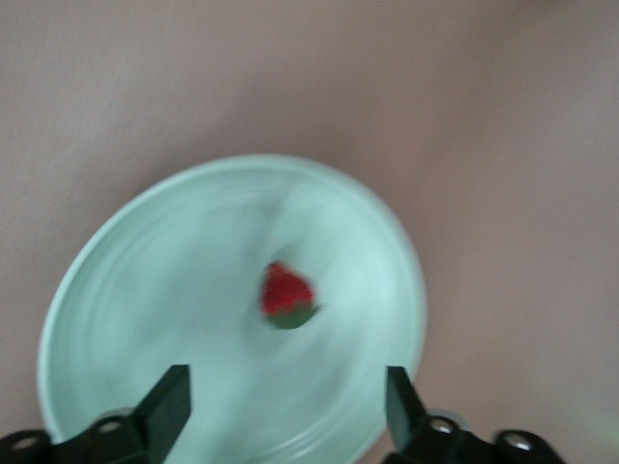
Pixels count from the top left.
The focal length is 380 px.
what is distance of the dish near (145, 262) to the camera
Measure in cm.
18.9 centimetres.

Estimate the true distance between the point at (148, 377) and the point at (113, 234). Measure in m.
0.080 metres.

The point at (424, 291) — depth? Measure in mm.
267 millimetres.

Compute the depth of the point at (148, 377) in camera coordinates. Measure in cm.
19.8 centimetres.

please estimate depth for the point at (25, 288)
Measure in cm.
17.7 centimetres.

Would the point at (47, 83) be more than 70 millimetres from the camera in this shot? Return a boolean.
True

